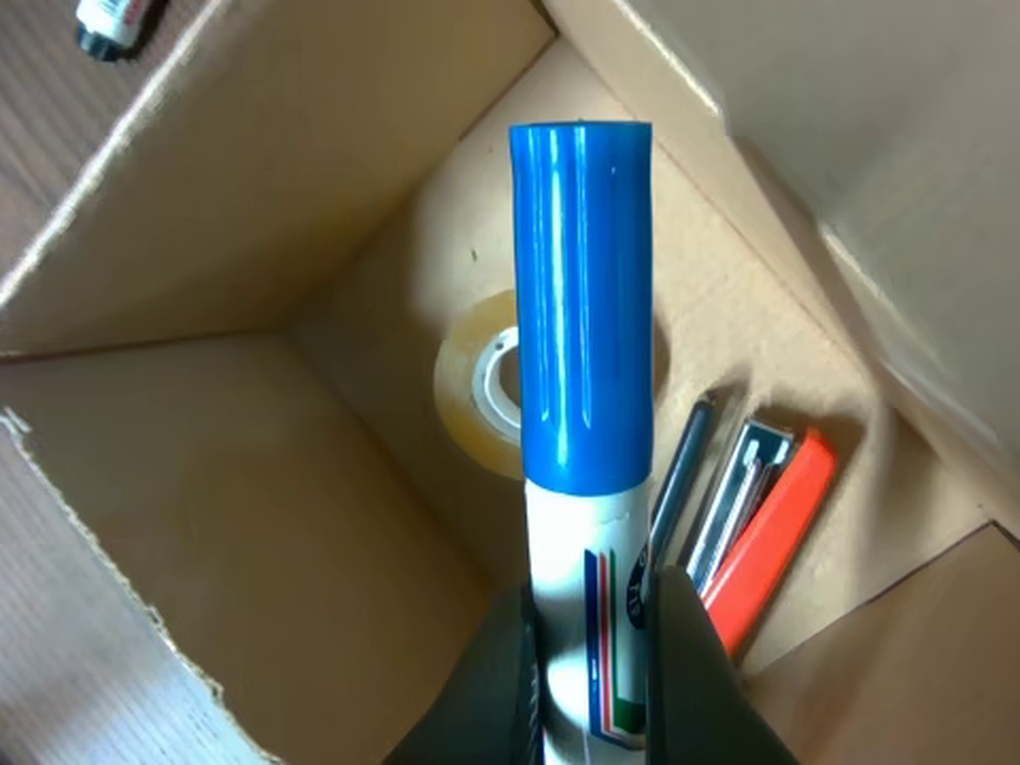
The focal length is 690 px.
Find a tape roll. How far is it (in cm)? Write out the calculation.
Pixel: (477, 353)
Edges: (474, 305), (479, 463)
Apparent span = sqrt((479 - 474)^2 + (463 - 305)^2) = 158 px
Real span: about 4.6 cm
Distance = focal length * real span / apparent span = 690 * 4.6 / 158 = 20.1 cm
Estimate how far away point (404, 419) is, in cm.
22.6
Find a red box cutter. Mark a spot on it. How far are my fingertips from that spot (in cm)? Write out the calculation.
Where the fingertips would meet: pixel (581, 632), depth: about 9.5 cm
Red box cutter: pixel (761, 555), depth: about 18.8 cm
Forward = object depth - fingertip depth = 18.8 - 9.5 = 9.3 cm
Right of the fingertips: about 4.9 cm
Down from the fingertips: about 1.3 cm
Total distance = sqrt(forward^2 + right^2 + down^2) = sqrt(9.3^2 + 4.9^2 + 1.3^2) = 10.6 cm
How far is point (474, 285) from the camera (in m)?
0.214
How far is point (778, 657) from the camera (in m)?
0.209
